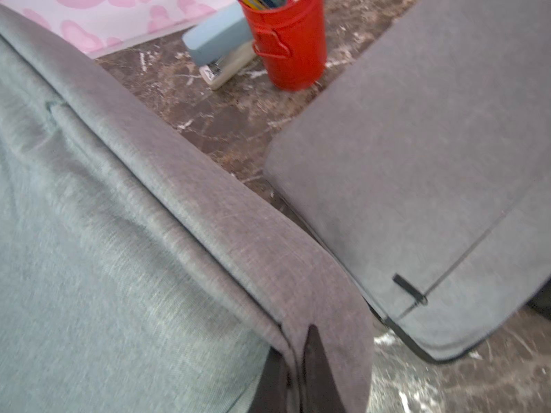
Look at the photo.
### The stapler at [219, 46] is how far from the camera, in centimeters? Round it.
33 centimeters

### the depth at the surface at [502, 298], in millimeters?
208 millimeters

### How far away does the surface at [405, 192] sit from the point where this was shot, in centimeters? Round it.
24 centimeters

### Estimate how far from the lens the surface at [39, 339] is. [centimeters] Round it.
12 centimeters

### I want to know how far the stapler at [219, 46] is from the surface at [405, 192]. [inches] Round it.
12 inches

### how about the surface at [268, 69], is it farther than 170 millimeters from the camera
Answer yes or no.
yes

